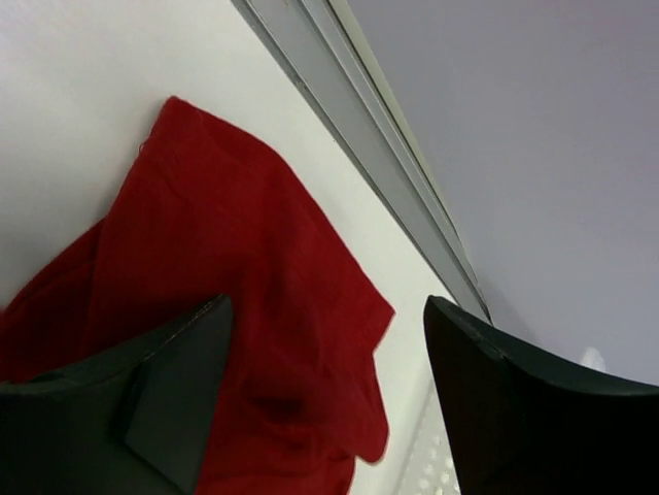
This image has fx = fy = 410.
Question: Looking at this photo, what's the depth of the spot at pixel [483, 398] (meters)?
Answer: 0.090

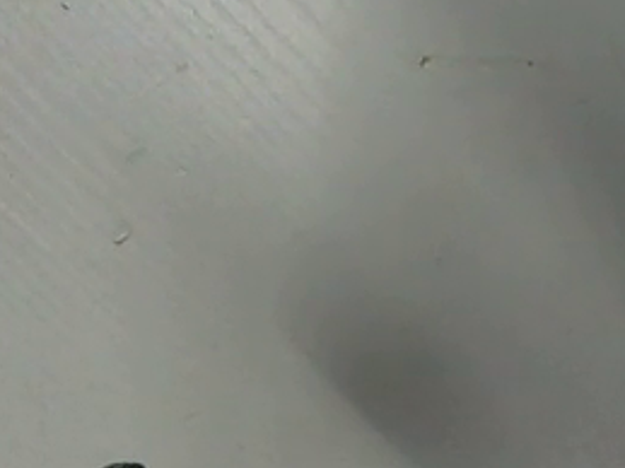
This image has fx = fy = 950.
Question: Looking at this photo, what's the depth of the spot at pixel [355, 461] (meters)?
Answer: 0.198

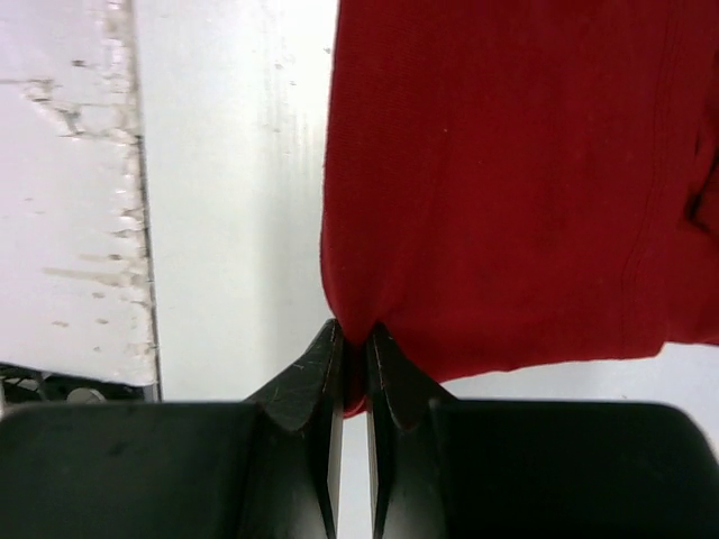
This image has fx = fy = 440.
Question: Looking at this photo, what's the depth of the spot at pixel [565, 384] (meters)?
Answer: 0.254

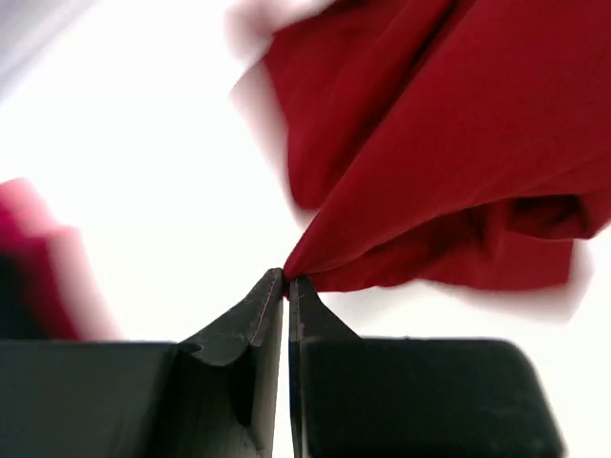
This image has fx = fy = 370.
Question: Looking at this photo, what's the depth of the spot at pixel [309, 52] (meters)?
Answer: 0.288

